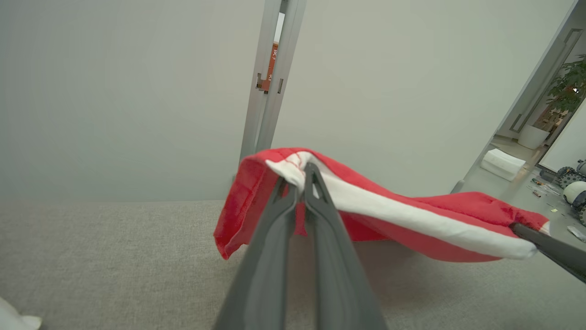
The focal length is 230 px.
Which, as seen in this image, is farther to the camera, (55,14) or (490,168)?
(490,168)

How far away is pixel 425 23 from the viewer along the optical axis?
564 mm

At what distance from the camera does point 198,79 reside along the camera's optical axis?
0.458 metres

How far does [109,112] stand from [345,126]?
0.555 metres

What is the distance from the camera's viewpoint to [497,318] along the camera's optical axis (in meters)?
0.236

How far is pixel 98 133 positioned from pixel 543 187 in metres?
3.513

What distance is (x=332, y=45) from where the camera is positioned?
0.514 m

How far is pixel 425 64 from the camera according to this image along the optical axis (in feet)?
2.051

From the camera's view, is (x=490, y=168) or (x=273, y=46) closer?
(x=273, y=46)

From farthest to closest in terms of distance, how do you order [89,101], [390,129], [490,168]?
1. [490,168]
2. [390,129]
3. [89,101]

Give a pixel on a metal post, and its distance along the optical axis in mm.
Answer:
(270, 82), 511 mm

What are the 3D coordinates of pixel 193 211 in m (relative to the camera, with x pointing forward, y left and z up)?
(0.278, 0.122, -0.066)

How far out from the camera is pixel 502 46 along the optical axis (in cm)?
69.7

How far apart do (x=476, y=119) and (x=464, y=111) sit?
101 millimetres

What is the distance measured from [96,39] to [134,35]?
0.202ft

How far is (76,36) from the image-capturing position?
0.359 metres

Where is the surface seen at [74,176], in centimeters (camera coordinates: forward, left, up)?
(46.4, 46.9, -3.9)

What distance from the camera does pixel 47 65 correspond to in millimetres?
363
